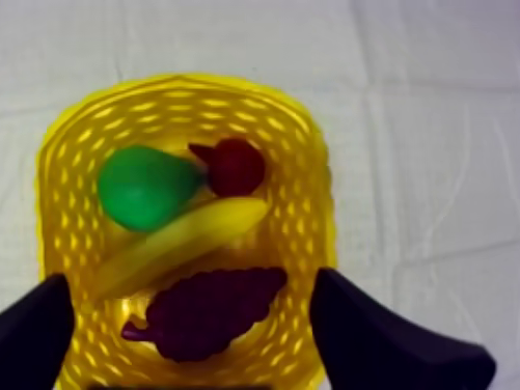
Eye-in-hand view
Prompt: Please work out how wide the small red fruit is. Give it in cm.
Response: 4.4

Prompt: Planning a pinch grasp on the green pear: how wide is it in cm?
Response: 6.8

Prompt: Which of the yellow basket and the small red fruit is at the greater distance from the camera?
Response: small red fruit

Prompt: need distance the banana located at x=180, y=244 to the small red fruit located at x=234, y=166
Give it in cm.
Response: 7.0

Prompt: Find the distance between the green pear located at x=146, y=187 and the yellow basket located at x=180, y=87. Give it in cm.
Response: 7.3

